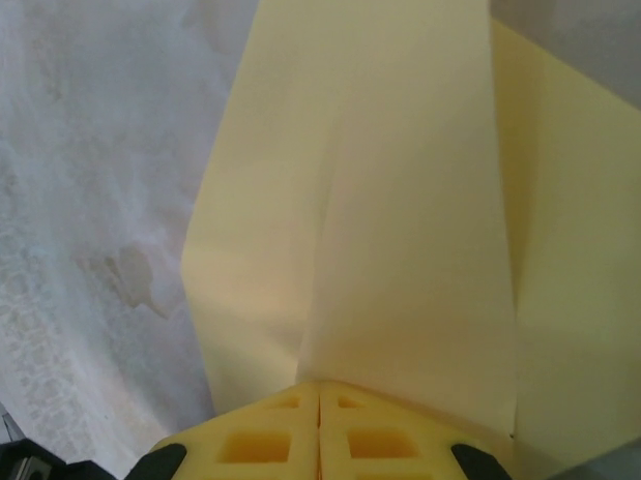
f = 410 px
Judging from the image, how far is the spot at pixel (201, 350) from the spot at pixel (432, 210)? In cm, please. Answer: About 9.6 cm apart.
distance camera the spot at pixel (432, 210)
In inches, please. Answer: Estimated at 2.7 in.
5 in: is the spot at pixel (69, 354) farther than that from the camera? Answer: yes
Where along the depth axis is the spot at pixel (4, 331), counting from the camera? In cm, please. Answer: Close to 37.5 cm.
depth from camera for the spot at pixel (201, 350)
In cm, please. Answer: 13.3 cm, roughly.
